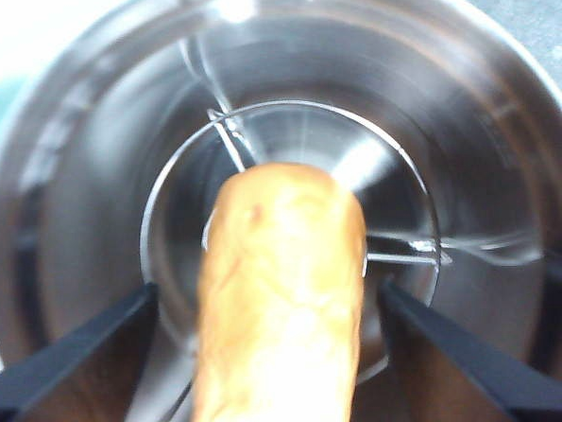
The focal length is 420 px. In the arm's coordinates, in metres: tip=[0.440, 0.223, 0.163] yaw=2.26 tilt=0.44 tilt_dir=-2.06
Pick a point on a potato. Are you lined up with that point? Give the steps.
Potato: at (281, 280)
Going straight down, the gripper lands at: (270, 296)
Offset right in the image ≈ 0.005 m
Offset up in the image ≈ 0.006 m
Image right, in the arm's axes = (cos(yaw), sin(yaw)) = (cos(2.26), sin(2.26)) = (-0.636, 0.772)
Image up, in the arm's axes = (-sin(yaw), cos(yaw)) = (-0.772, -0.636)
Move = offset right × image right + offset up × image up = 0.005 × (-0.636, 0.772) + 0.006 × (-0.772, -0.636) = (-0.008, 0.000) m
New position = tip + move = (0.440, 0.223) + (-0.008, 0.000) = (0.432, 0.223) m
Length of the move = √((-0.008)² + 0.000²) = 0.008 m
Lined up (within 0.02 m)? 0.008 < 0.02, so yes
